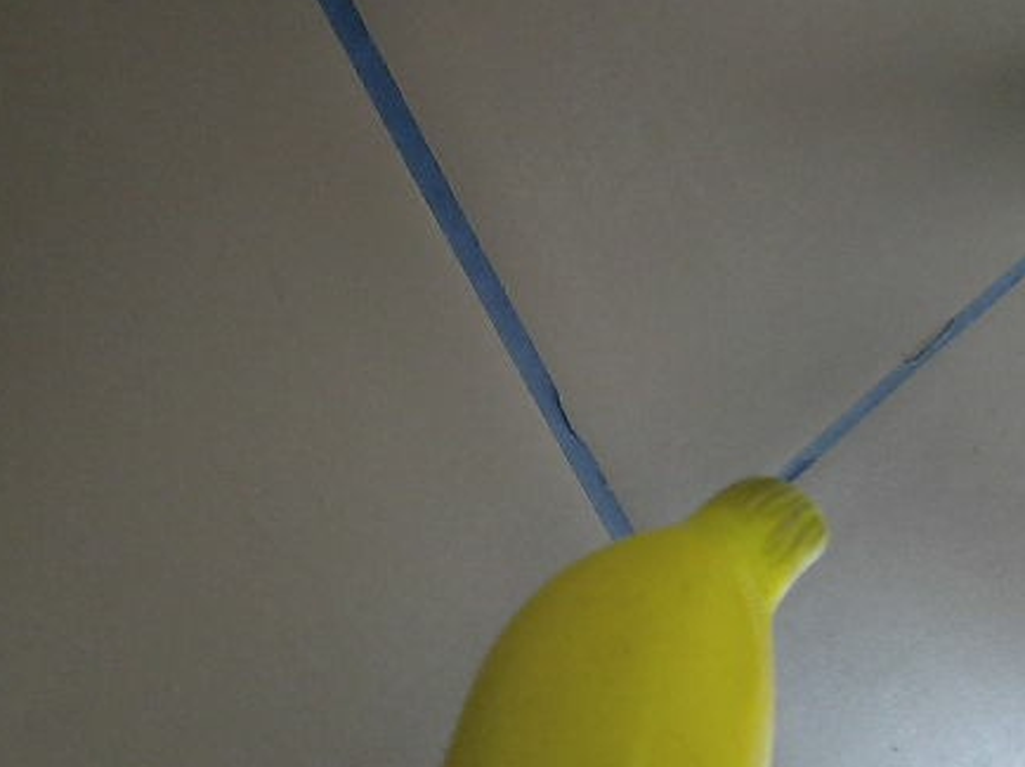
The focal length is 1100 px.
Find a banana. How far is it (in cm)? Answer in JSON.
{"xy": [612, 739], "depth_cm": 14.9}
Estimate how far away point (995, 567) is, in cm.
59.4
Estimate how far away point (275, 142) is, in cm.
34.8
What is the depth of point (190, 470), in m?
0.36
